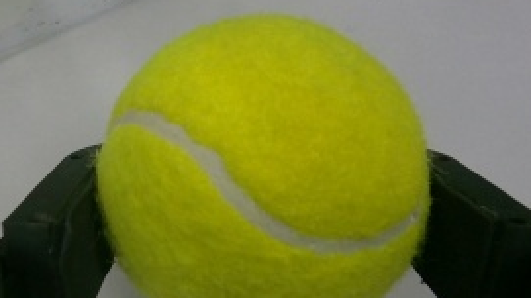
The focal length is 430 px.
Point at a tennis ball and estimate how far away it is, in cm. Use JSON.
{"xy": [263, 197], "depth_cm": 6.1}
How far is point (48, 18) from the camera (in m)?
0.175
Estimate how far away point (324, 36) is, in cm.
7.2
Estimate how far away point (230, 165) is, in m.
0.061
